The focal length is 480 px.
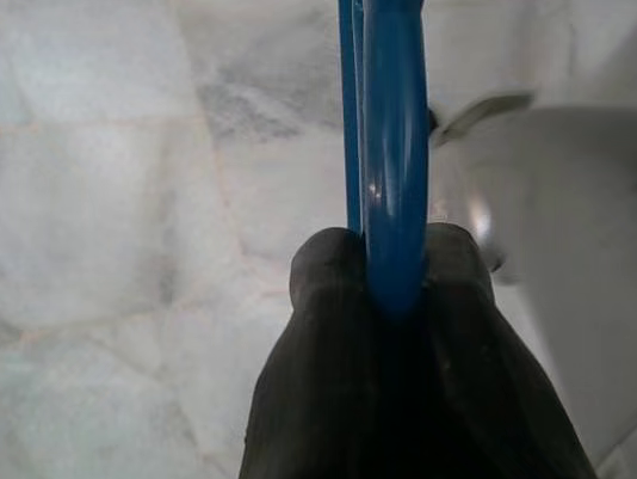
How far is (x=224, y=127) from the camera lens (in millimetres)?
601

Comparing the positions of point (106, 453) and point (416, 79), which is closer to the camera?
point (416, 79)

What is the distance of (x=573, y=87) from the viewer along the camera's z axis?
1.707ft

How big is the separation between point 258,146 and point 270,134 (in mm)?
22

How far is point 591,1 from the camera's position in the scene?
495 mm

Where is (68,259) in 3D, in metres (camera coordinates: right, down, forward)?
(-0.358, 0.029, 0.701)

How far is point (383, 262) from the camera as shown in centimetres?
6.9

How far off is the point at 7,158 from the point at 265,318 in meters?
0.414

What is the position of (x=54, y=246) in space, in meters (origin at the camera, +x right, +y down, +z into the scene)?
(-0.377, 0.010, 0.698)

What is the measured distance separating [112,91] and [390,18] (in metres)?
0.627

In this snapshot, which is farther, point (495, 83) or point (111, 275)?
point (111, 275)

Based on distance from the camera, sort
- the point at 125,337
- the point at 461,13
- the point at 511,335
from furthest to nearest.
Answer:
the point at 125,337 → the point at 461,13 → the point at 511,335

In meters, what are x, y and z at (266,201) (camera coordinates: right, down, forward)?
(-0.065, -0.049, 0.621)

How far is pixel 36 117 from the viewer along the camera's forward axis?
63.7cm

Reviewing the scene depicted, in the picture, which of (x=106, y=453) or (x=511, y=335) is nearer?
(x=511, y=335)

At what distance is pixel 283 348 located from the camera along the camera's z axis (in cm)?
6.6

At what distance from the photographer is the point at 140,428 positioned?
0.781 metres

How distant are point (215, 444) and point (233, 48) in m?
0.586

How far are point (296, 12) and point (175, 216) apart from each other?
11.87 inches

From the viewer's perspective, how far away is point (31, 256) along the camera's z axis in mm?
711

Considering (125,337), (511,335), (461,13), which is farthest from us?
(125,337)

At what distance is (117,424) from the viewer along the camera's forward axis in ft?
2.585

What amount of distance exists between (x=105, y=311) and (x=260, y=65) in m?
0.424
